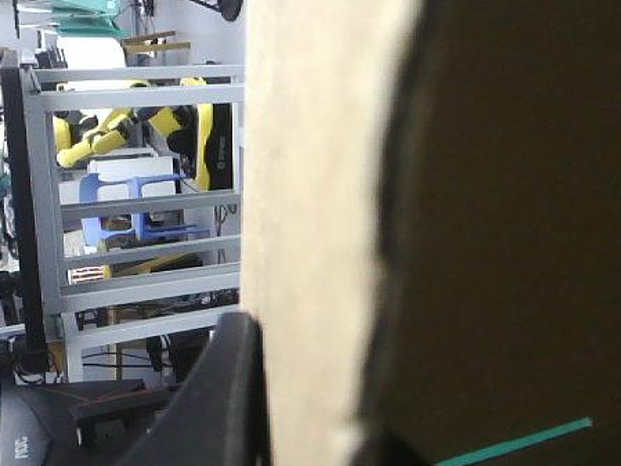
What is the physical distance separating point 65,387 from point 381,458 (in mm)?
1755

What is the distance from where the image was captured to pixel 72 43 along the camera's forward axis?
3.20 m

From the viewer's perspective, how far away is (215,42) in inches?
131.09

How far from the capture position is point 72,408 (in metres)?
1.52

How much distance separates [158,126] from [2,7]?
2.14m

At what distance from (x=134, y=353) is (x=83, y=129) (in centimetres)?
128.9

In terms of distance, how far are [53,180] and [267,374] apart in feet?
5.82

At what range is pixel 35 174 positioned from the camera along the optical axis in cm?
168.4

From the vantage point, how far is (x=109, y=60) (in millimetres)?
3302

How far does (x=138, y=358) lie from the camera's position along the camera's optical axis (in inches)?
95.25

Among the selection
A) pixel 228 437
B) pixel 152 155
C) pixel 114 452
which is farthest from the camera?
pixel 152 155

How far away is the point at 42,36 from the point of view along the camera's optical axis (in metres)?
3.09

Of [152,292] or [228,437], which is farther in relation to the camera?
[152,292]

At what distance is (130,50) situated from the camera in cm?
356.3

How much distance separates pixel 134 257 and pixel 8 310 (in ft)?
1.96

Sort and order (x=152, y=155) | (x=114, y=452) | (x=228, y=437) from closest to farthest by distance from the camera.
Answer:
1. (x=228, y=437)
2. (x=114, y=452)
3. (x=152, y=155)

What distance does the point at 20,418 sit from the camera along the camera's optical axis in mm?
1566

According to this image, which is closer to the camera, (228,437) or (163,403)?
(228,437)

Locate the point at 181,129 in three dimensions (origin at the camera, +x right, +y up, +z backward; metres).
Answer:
(-0.645, 0.521, -3.372)

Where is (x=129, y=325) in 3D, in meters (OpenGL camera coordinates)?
(-0.512, -0.262, -1.929)

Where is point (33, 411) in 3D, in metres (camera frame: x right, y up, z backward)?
(-0.643, -0.414, -1.593)

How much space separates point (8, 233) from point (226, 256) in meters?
1.22
